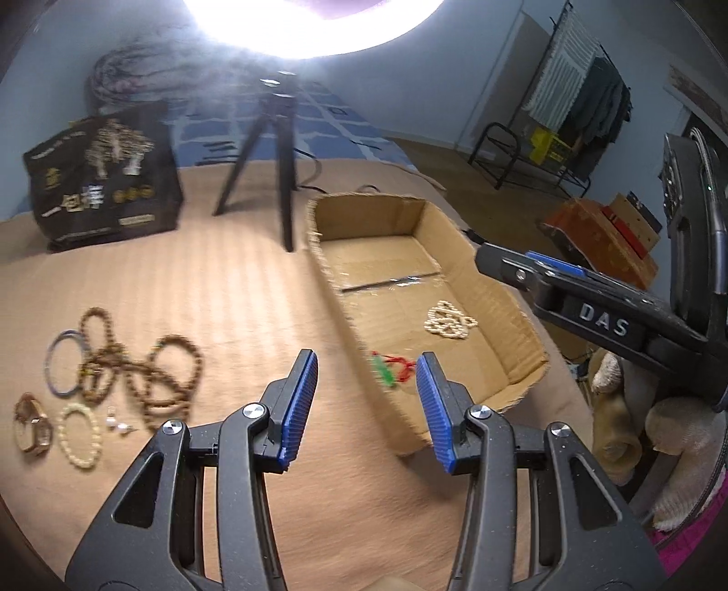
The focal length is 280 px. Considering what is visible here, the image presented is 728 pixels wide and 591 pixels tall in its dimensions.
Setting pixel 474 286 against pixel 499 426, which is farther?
pixel 474 286

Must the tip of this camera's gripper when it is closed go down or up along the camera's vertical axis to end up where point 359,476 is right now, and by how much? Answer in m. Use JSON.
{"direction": "down", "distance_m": 0.112}

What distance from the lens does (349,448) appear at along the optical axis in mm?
195

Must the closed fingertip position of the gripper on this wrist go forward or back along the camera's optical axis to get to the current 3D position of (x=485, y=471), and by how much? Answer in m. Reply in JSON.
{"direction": "back", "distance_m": 0.077}

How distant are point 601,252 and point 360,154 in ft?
4.48

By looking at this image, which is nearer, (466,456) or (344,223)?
(466,456)

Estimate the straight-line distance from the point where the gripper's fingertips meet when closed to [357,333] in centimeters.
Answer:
6.3

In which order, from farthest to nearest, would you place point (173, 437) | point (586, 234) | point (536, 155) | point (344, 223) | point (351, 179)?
point (536, 155) > point (586, 234) > point (351, 179) > point (344, 223) > point (173, 437)

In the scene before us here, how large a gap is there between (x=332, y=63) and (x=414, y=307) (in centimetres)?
152.7

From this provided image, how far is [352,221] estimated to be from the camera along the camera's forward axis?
0.33 m

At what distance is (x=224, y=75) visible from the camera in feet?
2.16

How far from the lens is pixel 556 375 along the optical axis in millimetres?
304

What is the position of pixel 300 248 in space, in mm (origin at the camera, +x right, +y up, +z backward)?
(-76, 46, -326)

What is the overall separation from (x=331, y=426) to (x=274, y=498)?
7.7 centimetres

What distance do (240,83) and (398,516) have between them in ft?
3.73

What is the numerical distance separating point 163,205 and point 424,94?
179.6cm

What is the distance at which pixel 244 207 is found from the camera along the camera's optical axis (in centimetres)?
34.7

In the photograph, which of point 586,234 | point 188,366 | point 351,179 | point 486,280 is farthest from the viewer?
point 586,234

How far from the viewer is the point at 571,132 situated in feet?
5.05

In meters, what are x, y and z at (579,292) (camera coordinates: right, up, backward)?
(0.086, -0.002, -0.088)

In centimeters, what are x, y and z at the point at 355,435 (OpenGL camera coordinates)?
(-0.8, -12.0, -20.4)

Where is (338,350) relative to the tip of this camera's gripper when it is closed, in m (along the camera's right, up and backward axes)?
(-0.024, -0.023, -0.121)

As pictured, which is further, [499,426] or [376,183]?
[376,183]

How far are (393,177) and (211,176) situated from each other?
332 mm

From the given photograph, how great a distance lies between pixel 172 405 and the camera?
16.9cm

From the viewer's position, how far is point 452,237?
1.084ft

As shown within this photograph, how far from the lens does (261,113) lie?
0.25 metres
